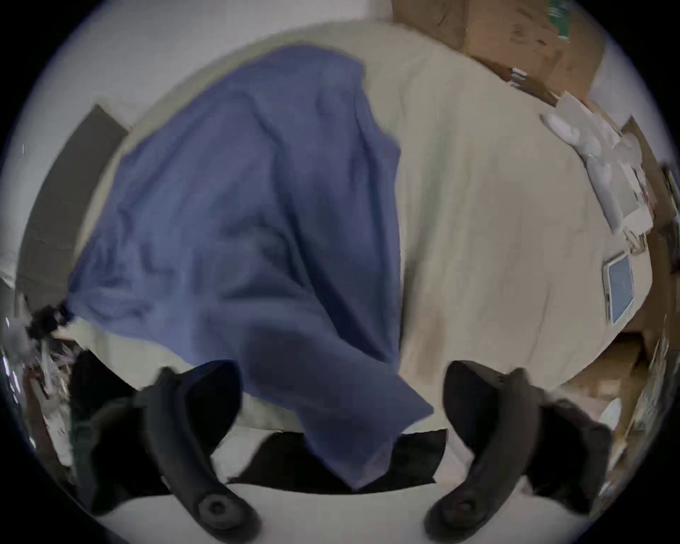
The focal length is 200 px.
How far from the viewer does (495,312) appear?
11.1cm

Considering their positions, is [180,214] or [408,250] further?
[180,214]

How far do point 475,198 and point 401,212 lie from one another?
0.07m

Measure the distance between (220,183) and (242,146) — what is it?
5.0cm

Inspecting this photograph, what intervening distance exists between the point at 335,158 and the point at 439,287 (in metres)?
0.15

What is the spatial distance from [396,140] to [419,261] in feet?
0.37

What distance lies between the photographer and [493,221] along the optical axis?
0.403 feet

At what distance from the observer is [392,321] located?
0.12 m

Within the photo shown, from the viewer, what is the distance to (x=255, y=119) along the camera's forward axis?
17.9 cm

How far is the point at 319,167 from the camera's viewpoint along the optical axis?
0.578ft

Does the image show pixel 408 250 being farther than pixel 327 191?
No

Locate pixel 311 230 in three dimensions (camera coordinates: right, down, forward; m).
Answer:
(-0.025, -0.036, 0.170)

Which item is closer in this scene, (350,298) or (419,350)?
(419,350)

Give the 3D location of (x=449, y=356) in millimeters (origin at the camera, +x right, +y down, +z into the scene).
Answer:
(72, 55, 112)

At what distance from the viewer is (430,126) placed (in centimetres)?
15.0

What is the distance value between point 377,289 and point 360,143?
0.390ft

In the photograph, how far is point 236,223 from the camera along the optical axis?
6.63 inches

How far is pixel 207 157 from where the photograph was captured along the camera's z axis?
17.4 centimetres

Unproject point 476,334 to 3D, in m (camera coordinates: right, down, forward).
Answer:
(0.091, 0.042, 0.111)

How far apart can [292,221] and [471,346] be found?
0.17m

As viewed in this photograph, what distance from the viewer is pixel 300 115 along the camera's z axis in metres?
0.18
